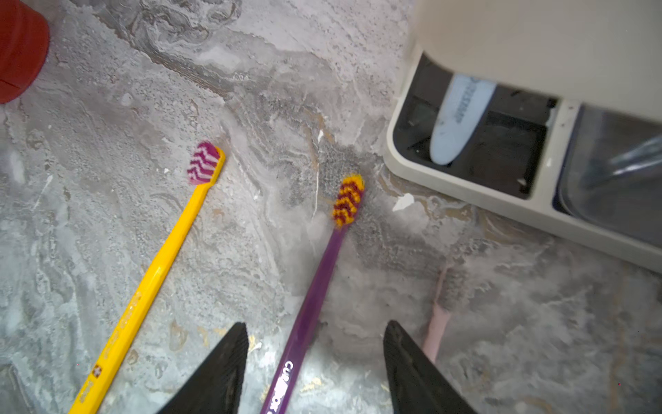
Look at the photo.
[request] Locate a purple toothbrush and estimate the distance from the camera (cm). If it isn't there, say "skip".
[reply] (x=317, y=283), 13 cm
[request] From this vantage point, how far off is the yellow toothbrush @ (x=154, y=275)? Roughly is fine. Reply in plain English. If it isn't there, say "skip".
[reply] The camera is 14 cm from the yellow toothbrush @ (x=154, y=275).
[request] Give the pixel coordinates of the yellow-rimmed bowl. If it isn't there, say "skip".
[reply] skip
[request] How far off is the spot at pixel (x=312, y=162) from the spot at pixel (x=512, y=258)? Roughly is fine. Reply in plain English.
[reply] It's about 12 cm.
